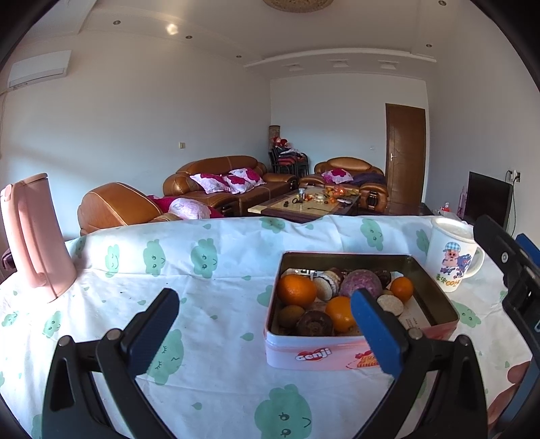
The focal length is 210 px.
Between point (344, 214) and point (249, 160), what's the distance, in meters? 2.456
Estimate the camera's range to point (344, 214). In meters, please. 1.632
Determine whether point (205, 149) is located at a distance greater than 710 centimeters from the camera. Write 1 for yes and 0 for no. 0
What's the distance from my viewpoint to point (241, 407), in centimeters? 12.2
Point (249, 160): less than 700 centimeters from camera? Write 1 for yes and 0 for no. 1
